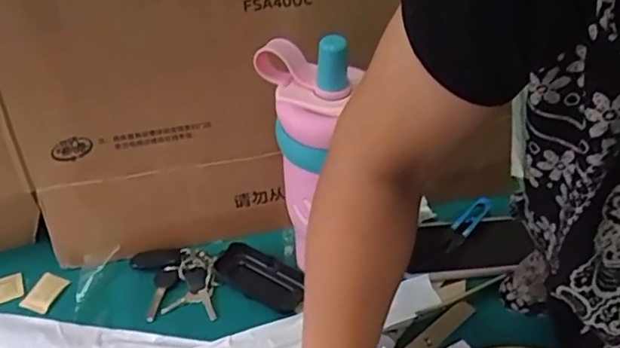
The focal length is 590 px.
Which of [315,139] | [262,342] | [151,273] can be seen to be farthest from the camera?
[151,273]

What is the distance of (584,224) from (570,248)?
0.076 ft

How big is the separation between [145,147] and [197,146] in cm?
5.7

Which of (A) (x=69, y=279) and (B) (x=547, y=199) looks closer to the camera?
(B) (x=547, y=199)

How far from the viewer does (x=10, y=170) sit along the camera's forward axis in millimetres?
648

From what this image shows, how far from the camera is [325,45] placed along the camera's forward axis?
486mm

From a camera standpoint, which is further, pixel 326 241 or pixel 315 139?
pixel 315 139

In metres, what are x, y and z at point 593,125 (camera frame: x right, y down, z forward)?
(0.134, -0.023, 0.278)

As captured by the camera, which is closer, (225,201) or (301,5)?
(301,5)

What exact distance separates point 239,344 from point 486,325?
270 millimetres

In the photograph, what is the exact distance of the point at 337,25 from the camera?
2.095 feet

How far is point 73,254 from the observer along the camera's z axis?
71.1cm

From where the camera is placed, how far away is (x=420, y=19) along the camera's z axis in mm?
336

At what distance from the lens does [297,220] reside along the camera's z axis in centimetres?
60.2

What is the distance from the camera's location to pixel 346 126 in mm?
394

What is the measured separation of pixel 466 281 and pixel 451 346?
99 mm

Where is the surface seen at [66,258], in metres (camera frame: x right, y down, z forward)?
(-0.294, 0.103, 0.712)

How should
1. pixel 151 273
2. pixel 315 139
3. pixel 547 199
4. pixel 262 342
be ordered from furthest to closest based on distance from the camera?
pixel 151 273
pixel 262 342
pixel 315 139
pixel 547 199

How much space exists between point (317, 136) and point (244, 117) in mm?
194

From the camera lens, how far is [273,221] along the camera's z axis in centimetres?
73.8

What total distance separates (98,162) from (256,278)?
0.735 ft

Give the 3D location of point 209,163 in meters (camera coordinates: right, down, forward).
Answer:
(-0.118, -0.013, 0.691)

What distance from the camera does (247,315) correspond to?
655mm
